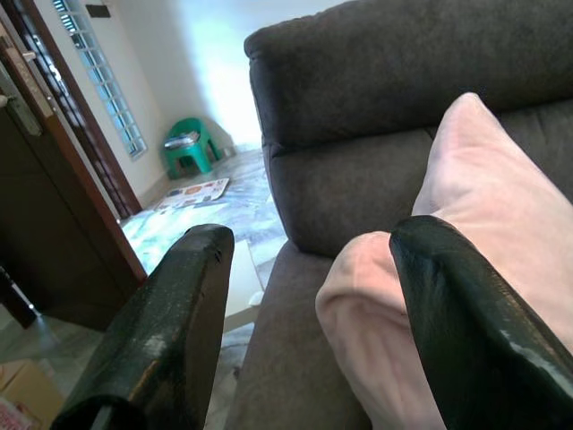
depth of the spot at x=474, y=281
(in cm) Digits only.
6.7
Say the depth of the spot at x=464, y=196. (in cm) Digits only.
31.3
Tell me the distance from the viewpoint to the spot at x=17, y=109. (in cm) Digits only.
89.3
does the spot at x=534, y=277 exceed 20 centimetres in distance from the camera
yep
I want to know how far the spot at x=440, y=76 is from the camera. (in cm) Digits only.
50.6
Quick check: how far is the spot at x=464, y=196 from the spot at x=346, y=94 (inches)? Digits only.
11.0
